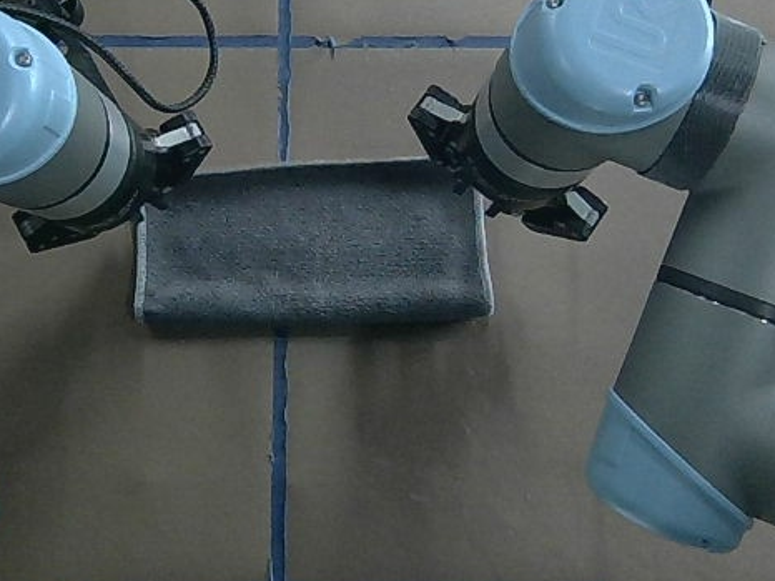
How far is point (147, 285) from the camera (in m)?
0.816
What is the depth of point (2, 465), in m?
0.787
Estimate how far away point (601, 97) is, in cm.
47.4
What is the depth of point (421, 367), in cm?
81.2
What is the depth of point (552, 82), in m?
0.489
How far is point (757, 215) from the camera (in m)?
0.496
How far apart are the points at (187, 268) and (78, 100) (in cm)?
30.8
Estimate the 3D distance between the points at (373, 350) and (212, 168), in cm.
17.7
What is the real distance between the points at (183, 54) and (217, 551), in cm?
36.6
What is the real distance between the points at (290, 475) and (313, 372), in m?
0.071
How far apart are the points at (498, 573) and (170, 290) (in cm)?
28.9
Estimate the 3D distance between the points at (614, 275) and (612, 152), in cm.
33.1
